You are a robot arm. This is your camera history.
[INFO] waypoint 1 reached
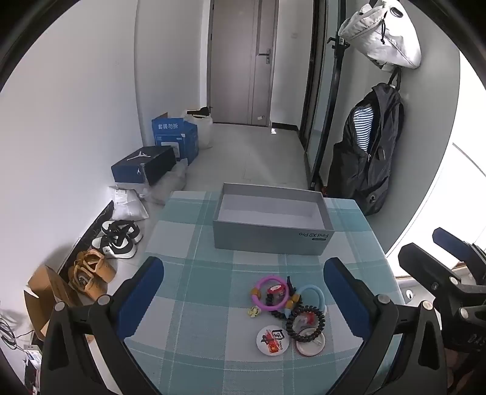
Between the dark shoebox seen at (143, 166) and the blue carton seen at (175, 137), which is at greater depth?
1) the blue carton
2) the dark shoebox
1) the blue carton
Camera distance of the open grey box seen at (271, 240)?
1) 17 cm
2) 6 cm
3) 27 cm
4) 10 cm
3) 27 cm
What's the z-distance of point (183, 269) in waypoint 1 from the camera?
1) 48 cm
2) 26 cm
2) 26 cm
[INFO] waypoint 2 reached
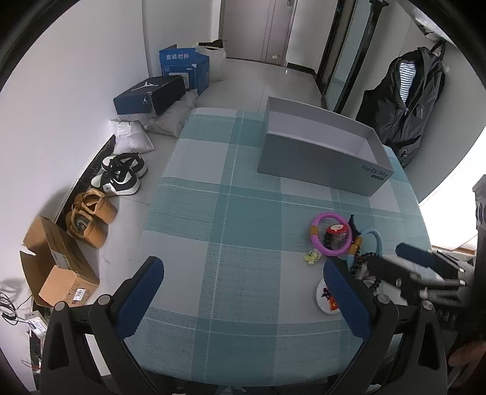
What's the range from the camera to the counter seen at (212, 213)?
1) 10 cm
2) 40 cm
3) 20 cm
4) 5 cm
3) 20 cm
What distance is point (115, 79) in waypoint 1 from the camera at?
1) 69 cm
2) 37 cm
1) 69 cm
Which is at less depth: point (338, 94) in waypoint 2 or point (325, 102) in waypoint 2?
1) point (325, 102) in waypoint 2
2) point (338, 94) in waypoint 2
2) point (338, 94) in waypoint 2
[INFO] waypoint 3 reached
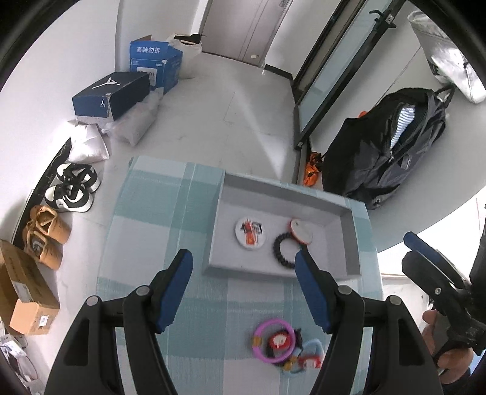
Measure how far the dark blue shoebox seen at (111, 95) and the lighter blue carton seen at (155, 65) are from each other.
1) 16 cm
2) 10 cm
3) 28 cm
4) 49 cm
4) 49 cm
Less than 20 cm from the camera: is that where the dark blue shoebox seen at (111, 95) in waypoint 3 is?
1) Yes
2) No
2) No
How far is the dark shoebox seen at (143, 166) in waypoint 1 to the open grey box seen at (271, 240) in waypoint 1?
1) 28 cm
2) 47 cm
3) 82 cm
3) 82 cm
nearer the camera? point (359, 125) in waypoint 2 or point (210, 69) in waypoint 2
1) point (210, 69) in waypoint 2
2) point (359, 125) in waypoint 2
2) point (359, 125) in waypoint 2
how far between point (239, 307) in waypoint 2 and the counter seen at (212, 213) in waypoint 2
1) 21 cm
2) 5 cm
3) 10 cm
3) 10 cm
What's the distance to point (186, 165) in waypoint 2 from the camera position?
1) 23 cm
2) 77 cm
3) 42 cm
1) 23 cm
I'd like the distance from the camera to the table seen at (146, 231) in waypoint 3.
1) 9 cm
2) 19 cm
2) 19 cm
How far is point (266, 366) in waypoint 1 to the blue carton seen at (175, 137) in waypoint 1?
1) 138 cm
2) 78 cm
1) 138 cm
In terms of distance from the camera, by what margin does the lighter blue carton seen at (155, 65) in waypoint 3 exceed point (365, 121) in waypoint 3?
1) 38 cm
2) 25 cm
1) 38 cm
